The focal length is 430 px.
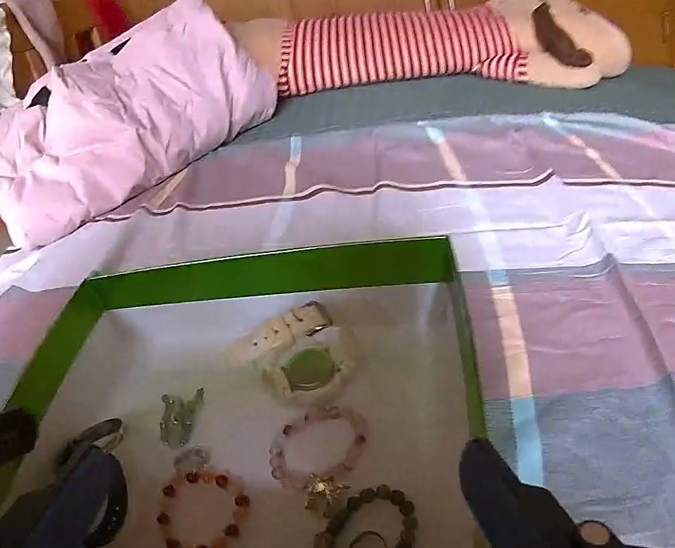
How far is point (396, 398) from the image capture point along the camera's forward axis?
256 mm

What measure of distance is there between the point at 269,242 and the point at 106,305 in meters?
0.173

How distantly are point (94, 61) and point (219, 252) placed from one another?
1.721 ft

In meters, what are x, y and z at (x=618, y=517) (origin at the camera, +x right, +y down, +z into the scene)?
(0.154, 0.119, 0.166)

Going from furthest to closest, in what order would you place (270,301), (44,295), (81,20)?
(81,20)
(44,295)
(270,301)

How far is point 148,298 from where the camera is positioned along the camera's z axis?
30.8 cm

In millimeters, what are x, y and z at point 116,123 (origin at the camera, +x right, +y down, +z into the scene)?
(-322, -237, 564)

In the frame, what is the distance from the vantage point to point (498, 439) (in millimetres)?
221

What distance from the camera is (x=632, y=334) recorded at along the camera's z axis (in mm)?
254

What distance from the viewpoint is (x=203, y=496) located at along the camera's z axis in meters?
0.219

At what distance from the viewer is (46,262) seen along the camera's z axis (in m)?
0.499

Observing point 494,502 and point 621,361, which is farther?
point 621,361

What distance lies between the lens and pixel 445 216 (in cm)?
41.4

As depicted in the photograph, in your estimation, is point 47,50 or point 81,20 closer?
point 47,50

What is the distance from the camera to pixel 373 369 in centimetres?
27.5

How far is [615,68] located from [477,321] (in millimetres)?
848

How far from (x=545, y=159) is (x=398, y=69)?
493mm

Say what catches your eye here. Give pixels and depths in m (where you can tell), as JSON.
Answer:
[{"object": "pink bead bracelet", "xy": [320, 447]}, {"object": "white wristwatch", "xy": [300, 357]}, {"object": "dark bead bracelet", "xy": [360, 539]}, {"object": "small green trinket", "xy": [181, 413], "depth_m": 0.270}]
